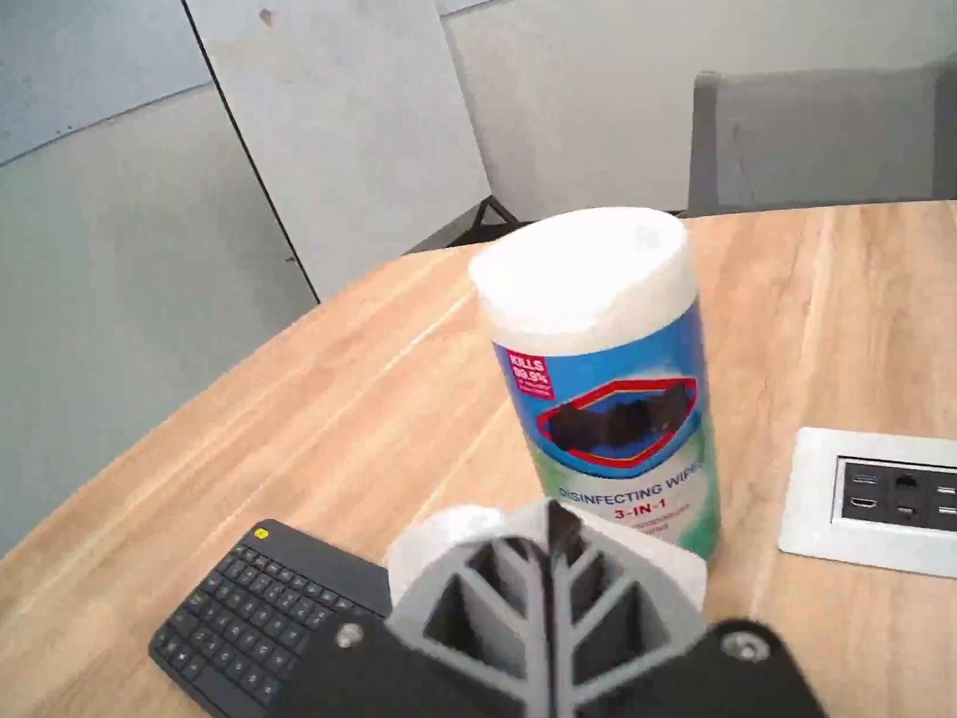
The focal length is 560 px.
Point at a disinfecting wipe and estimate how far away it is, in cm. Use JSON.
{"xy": [589, 291], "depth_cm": 22.9}
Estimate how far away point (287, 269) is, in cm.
222.4
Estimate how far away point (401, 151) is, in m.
2.322
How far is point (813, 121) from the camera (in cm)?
88.0
